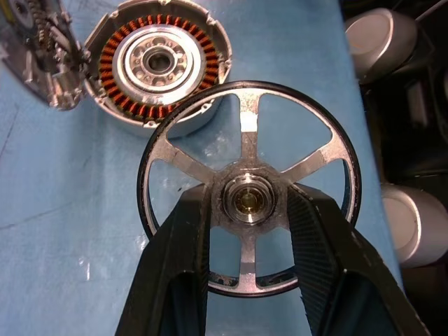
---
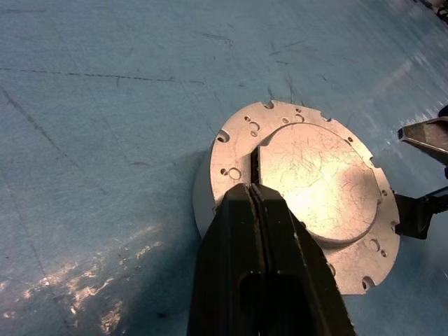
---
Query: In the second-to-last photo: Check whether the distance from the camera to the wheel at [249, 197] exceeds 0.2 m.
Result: No
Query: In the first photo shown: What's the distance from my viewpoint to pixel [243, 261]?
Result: 0.103 m
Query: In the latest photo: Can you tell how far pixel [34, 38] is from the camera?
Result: 0.142 m
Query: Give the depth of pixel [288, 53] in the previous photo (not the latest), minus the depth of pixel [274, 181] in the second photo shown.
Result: 0.105 m
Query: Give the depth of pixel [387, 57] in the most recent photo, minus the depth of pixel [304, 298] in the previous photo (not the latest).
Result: 0.307 m
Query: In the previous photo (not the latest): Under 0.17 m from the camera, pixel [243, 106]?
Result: Yes
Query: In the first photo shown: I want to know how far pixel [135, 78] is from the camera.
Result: 0.167 m
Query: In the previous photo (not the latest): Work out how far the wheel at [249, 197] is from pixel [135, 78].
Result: 0.114 m
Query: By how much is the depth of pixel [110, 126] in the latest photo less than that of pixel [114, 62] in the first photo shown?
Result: 0.033 m
